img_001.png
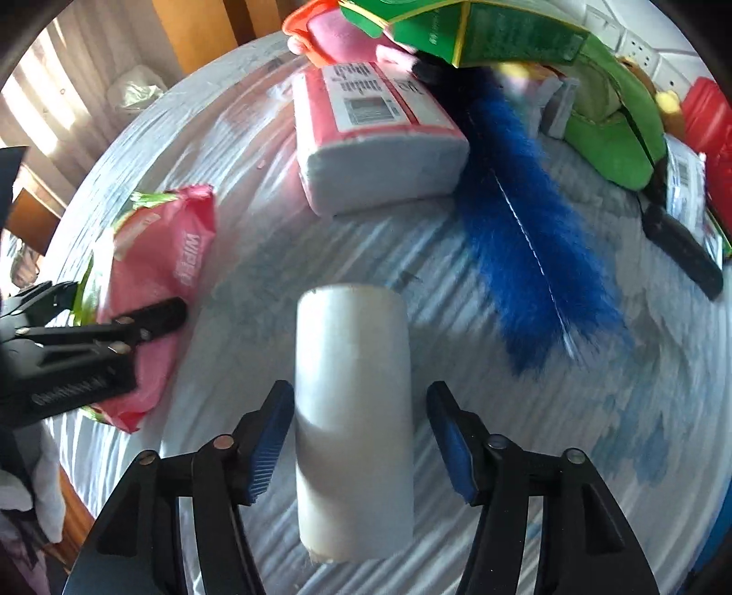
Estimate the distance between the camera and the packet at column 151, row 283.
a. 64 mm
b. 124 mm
b
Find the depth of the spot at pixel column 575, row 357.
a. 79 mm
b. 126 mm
b
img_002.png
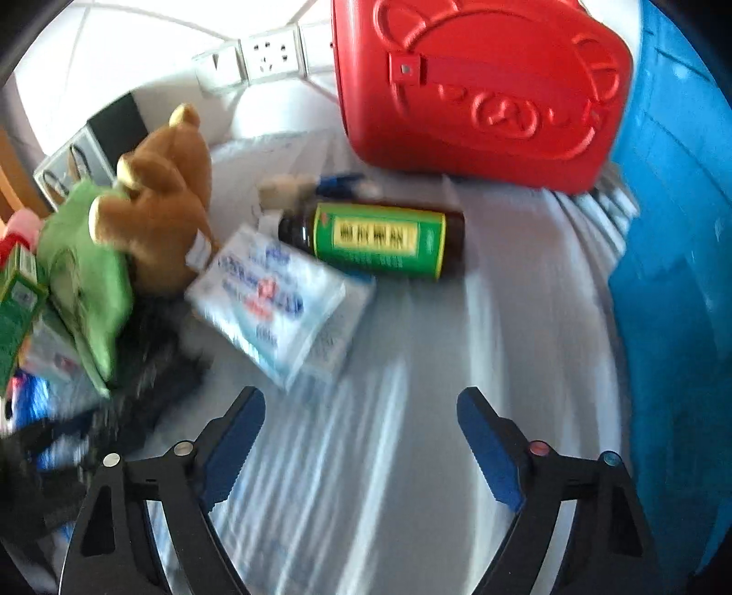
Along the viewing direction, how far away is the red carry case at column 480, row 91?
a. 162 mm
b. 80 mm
a
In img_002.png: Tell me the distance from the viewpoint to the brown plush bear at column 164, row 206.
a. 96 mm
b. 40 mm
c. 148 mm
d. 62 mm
c
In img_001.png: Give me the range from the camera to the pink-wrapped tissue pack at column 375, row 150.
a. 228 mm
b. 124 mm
b
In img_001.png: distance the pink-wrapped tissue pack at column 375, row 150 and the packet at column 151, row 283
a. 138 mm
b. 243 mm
a
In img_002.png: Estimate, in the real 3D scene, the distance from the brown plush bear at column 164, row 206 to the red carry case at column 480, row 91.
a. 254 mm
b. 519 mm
a
